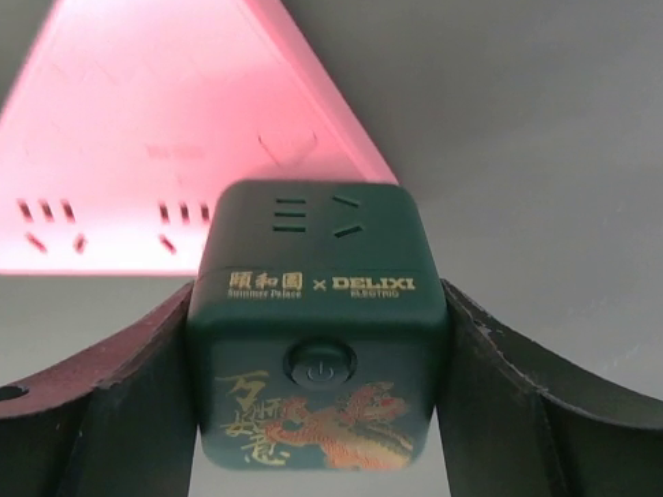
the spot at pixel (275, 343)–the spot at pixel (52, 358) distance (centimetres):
18
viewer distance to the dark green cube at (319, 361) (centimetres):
11
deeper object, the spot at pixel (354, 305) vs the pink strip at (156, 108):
pink strip at (156, 108)
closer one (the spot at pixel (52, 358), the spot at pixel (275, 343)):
spot at pixel (275, 343)
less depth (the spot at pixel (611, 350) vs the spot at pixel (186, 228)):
spot at pixel (186, 228)
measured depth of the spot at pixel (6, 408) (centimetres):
7
